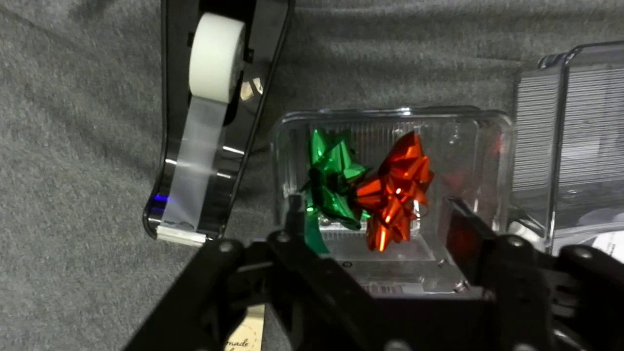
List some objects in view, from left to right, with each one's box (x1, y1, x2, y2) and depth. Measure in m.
- white tape roll: [189, 13, 245, 103], 0.176 m
- red gift bow: [355, 132, 434, 252], 0.185 m
- clear plastic container: [510, 42, 624, 254], 0.266 m

